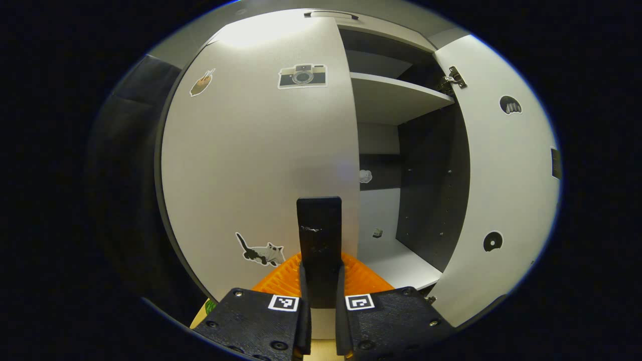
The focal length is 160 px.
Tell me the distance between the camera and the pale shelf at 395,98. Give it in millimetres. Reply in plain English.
The pale shelf at 395,98 appears at a camera distance of 243 millimeters.

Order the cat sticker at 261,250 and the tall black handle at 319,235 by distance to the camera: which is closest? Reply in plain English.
In the comparison between the cat sticker at 261,250 and the tall black handle at 319,235, the closer to the camera is the tall black handle.

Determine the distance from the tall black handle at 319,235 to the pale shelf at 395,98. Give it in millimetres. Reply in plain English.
Straight-line distance, the tall black handle at 319,235 to the pale shelf at 395,98: 301 millimeters.

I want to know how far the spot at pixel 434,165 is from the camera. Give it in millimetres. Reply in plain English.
Measured from the camera, the spot at pixel 434,165 is 309 millimeters away.

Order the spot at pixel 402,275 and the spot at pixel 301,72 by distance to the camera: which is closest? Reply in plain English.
Of the spot at pixel 402,275 and the spot at pixel 301,72, the camera is closer to the spot at pixel 301,72.

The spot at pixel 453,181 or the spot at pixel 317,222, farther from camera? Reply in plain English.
Of the two, the spot at pixel 453,181 and the spot at pixel 317,222, the farther is the spot at pixel 453,181.

